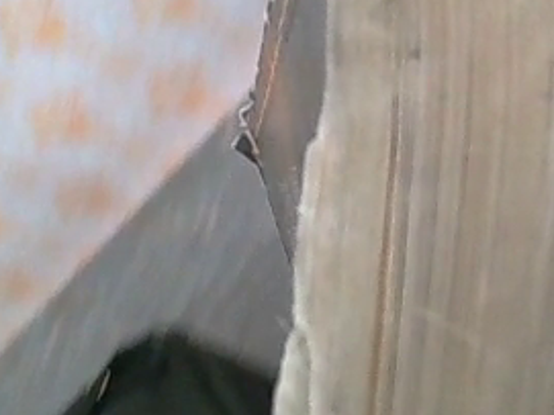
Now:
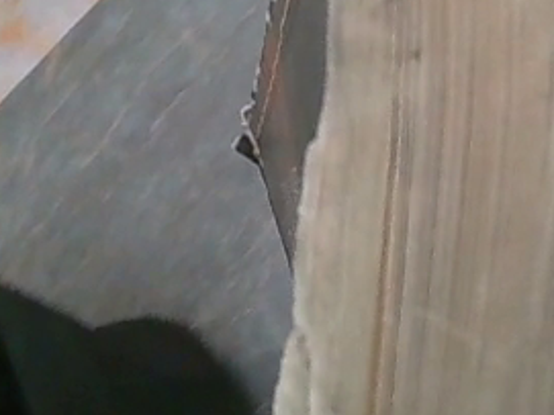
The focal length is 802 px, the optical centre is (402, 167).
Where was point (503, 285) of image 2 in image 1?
moved
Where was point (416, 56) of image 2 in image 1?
moved
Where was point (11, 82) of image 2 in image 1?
[189, 145]
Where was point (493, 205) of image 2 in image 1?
moved
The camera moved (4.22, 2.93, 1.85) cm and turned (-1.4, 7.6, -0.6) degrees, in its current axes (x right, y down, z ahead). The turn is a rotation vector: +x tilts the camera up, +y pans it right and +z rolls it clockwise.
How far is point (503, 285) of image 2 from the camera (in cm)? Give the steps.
In image 1: it moved, so can't triangulate
Depth by eye ≈ 5.1 cm
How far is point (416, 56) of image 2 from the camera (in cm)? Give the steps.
In image 1: it moved, so can't triangulate
Depth by eye ≈ 5.1 cm
